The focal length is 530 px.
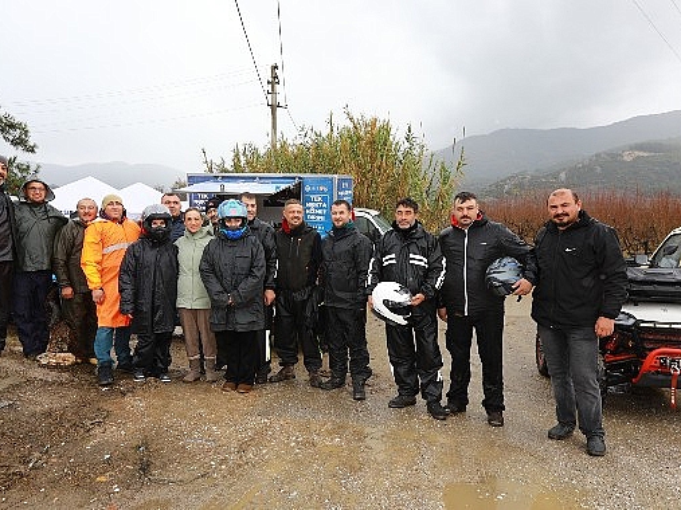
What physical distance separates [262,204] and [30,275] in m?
4.60

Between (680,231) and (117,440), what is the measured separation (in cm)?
632

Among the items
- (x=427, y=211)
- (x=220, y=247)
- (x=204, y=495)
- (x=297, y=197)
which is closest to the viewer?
(x=204, y=495)

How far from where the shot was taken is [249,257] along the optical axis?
5.01m

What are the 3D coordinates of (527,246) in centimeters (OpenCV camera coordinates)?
(150, -7, 433)

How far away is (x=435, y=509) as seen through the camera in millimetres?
3154

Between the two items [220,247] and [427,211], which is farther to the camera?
[427,211]

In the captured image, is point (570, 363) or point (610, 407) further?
point (610, 407)

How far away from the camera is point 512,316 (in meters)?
9.98

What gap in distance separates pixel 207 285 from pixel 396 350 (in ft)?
6.11

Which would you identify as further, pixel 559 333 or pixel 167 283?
pixel 167 283

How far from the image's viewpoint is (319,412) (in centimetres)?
466

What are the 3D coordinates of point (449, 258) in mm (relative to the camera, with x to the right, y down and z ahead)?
(911, 28, 4495)

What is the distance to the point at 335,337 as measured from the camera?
515 centimetres

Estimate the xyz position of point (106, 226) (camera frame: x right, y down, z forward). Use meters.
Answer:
(-2.28, -0.28, 5.06)

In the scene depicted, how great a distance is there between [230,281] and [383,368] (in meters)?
2.33

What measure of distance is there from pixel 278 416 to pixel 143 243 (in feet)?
6.97

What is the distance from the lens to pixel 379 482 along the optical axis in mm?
3444

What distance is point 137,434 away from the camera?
13.4 ft

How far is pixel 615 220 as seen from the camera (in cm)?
2032

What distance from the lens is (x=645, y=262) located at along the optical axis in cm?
580

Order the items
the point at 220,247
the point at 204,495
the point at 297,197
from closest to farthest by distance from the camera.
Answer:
the point at 204,495
the point at 220,247
the point at 297,197

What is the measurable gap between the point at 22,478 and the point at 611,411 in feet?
15.9
